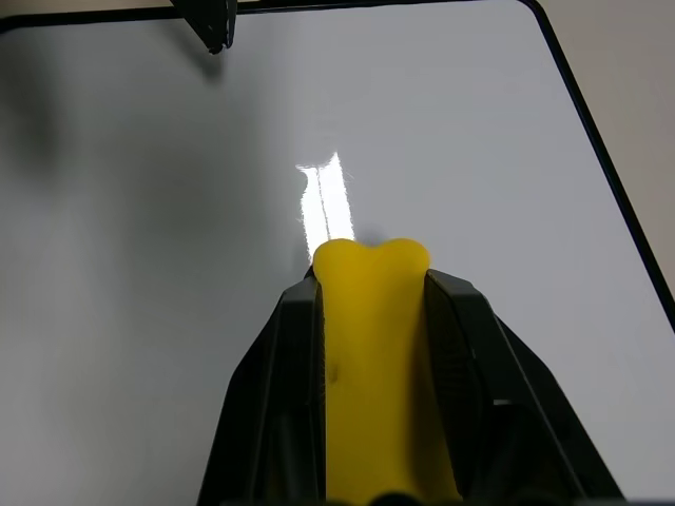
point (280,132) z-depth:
0.135m
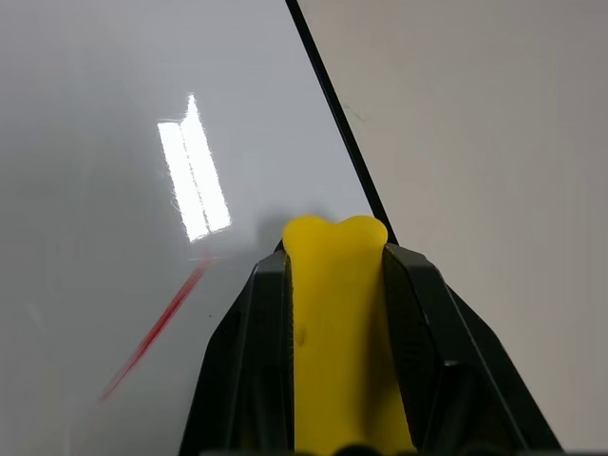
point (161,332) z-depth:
0.108m
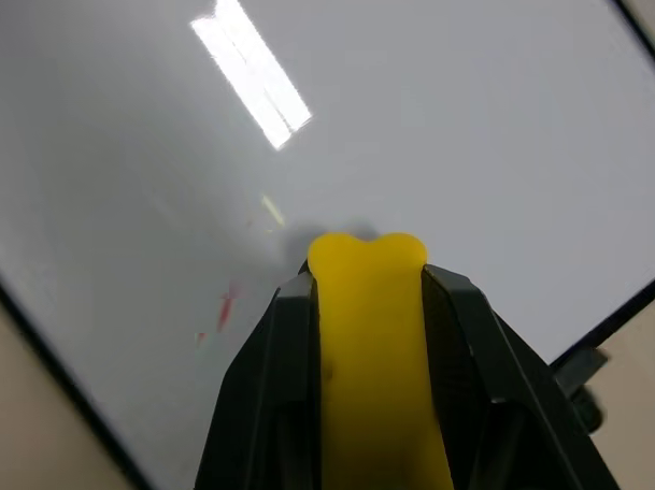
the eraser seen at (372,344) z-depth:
0.088m
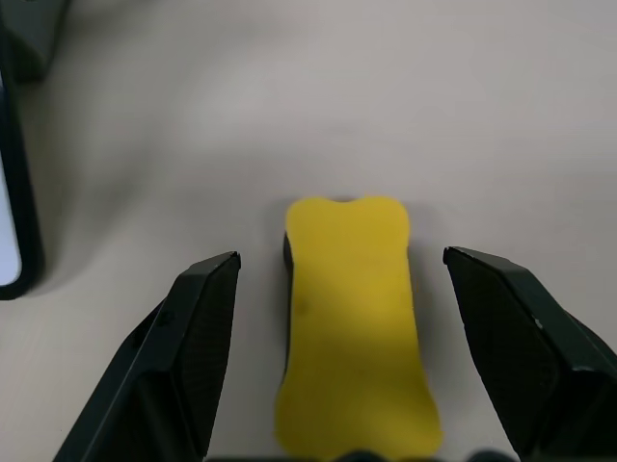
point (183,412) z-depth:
0.064m
